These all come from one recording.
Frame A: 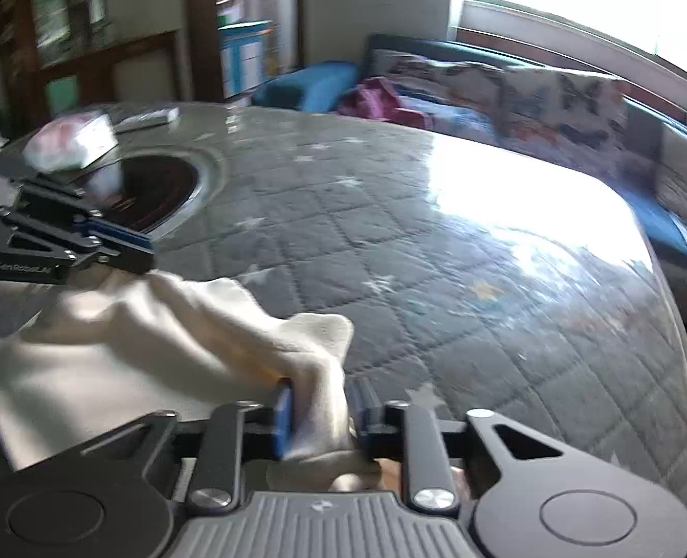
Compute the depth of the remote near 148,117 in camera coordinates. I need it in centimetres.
approx. 55.4cm

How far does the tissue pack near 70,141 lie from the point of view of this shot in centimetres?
approx. 40.2cm

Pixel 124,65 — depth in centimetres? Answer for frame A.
approx. 205.5cm

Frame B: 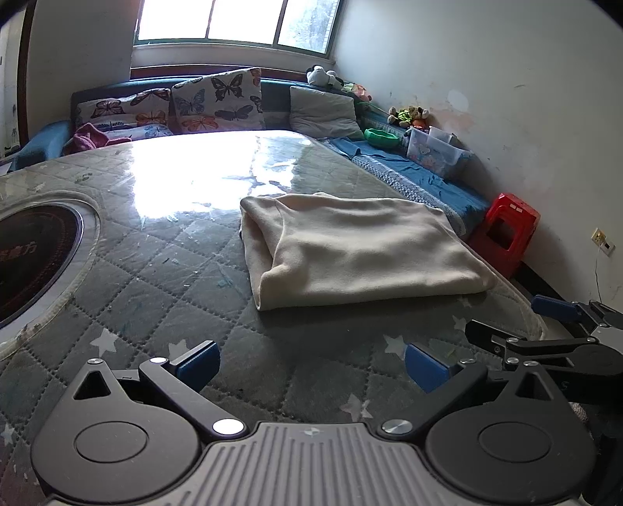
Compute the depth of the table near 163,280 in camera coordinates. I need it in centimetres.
approx. 22.0cm

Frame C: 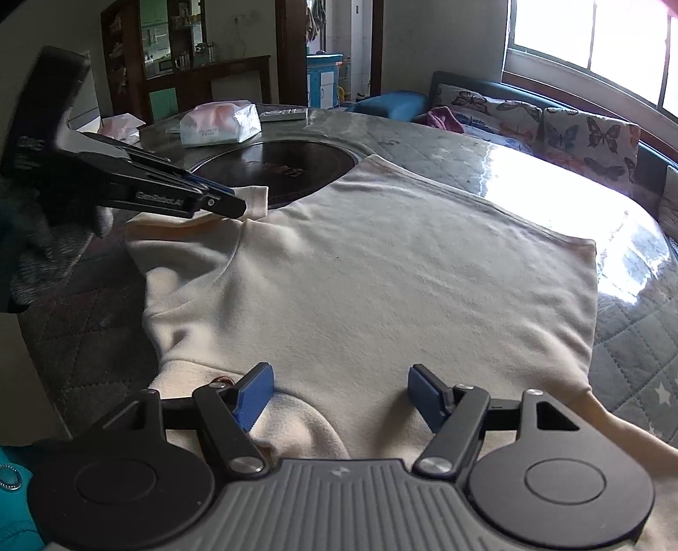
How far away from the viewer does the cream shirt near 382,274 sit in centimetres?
approx. 23.2cm

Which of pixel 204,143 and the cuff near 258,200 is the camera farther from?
pixel 204,143

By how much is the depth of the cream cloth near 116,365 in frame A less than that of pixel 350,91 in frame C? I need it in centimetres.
367.1cm

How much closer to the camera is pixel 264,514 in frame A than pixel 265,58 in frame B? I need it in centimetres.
211.7cm

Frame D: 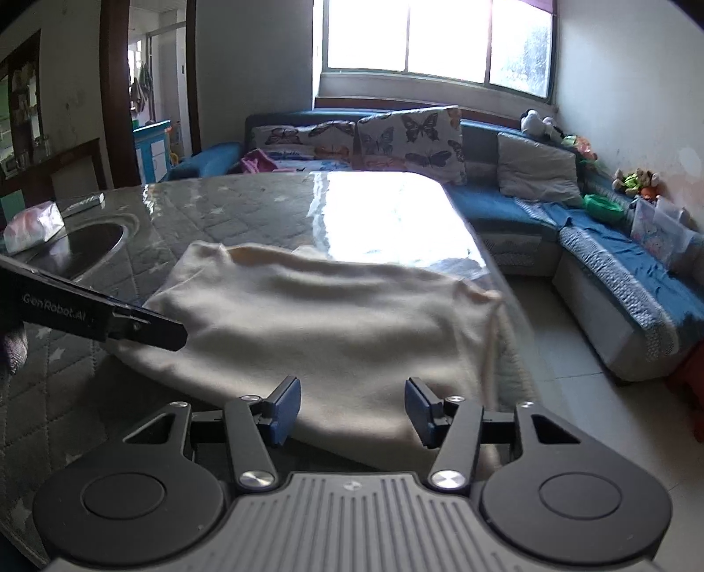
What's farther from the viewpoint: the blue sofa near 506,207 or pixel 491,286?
the blue sofa near 506,207

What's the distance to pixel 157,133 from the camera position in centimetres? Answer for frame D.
approx. 257.3cm

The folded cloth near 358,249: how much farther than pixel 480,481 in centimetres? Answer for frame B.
approx. 22.9cm

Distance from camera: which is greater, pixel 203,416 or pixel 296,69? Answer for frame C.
pixel 296,69

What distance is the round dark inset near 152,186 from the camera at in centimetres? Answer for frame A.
approx. 38.5cm

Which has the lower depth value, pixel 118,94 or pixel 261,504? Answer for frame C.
pixel 261,504

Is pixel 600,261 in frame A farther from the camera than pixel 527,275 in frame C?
yes

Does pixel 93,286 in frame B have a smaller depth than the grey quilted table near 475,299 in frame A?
yes

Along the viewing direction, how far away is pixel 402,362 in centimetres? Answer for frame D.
approx. 18.1cm

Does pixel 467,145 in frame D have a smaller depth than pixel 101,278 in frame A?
no

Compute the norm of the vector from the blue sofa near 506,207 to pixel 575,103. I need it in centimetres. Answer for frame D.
approx. 163.4cm

